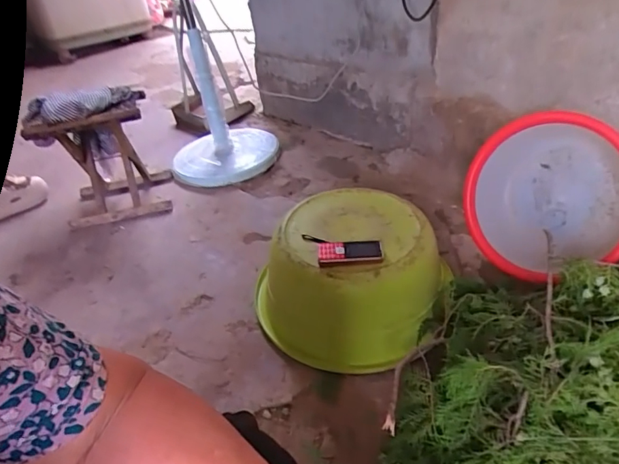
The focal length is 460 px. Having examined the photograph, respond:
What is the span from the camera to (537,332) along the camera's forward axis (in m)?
0.765

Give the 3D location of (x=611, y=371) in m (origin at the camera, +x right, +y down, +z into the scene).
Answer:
(0.407, 0.188, 0.617)

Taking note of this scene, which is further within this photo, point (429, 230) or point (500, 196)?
point (500, 196)

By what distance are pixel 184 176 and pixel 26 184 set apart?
520mm

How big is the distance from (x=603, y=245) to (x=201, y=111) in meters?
1.408

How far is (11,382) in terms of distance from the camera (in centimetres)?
24.6

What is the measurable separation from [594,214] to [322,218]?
601mm

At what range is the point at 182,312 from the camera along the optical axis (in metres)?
1.061

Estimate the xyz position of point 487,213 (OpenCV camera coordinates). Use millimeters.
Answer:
(462, -49, 1189)

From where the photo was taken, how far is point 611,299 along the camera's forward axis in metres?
0.742

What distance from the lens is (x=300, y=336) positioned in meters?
0.924

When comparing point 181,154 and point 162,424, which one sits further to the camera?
point 181,154

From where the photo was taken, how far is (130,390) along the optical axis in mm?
303

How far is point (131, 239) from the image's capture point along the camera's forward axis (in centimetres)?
132.1

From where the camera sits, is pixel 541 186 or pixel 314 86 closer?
pixel 541 186

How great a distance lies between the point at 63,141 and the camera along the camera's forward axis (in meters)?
1.239

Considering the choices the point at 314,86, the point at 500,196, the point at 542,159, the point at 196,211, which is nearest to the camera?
the point at 542,159

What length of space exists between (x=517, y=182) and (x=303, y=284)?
613 mm

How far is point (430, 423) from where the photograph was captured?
2.378 ft

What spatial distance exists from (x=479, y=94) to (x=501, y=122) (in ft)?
0.465

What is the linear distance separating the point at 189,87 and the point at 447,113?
1167 millimetres

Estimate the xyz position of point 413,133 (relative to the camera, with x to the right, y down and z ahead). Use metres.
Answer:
(0.304, -0.288, 1.341)

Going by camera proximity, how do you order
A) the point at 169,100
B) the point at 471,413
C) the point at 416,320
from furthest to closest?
the point at 169,100 > the point at 416,320 > the point at 471,413
